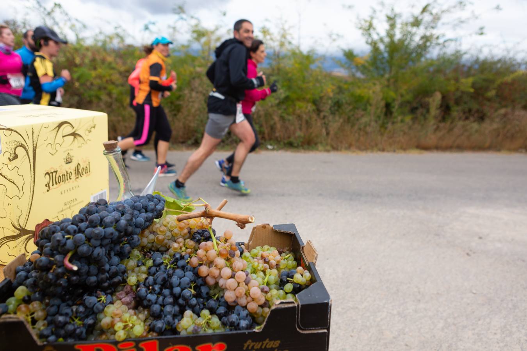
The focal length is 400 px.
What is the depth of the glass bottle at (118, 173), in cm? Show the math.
Opposite edges: (109, 140), (125, 198)
True span ≈ 23.8 cm
Span in the image = √((125 - 109)² + (198 - 140)²) = 60 px
Depth = focal length × true span / span in the image = 400 × 23.8 / 60 = 158.7 cm
